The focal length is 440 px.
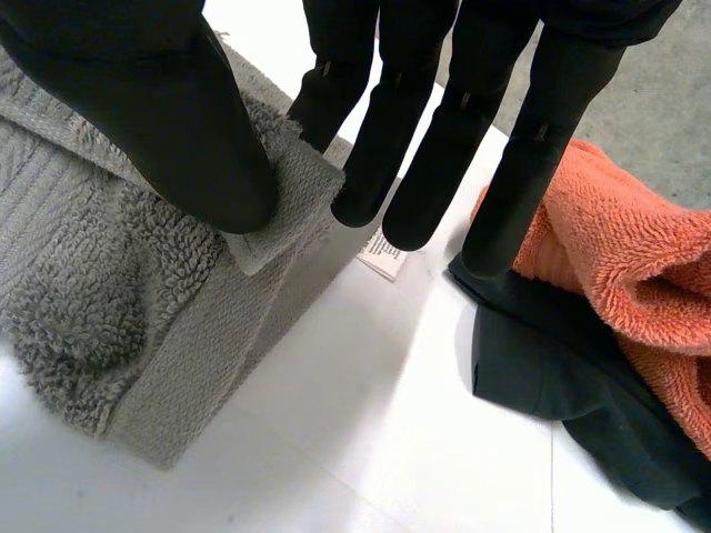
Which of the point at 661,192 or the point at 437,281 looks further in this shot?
the point at 661,192

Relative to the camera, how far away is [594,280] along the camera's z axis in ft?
0.550

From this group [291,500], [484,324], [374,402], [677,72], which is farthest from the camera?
[677,72]

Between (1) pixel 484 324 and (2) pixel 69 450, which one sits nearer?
(2) pixel 69 450

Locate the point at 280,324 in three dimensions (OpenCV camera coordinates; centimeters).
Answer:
(-3.0, 2.6, 18.3)

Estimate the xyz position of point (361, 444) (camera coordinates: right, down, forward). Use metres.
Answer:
(0.004, 0.071, 0.171)

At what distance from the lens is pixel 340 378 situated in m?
0.187

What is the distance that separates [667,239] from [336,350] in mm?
133

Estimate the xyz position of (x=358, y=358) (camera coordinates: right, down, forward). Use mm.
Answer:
(3, 43, 198)

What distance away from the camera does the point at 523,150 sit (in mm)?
115

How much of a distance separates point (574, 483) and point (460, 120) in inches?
7.39

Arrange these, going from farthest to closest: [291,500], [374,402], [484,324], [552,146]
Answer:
[484,324] → [374,402] → [291,500] → [552,146]

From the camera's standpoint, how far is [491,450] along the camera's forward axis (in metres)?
0.200

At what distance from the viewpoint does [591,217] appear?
0.597 feet

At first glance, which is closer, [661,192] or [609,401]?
[609,401]

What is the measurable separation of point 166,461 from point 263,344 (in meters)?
0.056

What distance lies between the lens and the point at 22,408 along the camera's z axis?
4.96 inches

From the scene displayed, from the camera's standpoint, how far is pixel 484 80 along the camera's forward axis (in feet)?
0.389

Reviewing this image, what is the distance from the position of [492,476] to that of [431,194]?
136mm

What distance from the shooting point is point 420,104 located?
0.132 m

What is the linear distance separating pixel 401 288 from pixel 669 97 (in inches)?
18.97

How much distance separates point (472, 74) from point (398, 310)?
5.35 inches

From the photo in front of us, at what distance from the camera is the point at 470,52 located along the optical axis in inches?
4.49
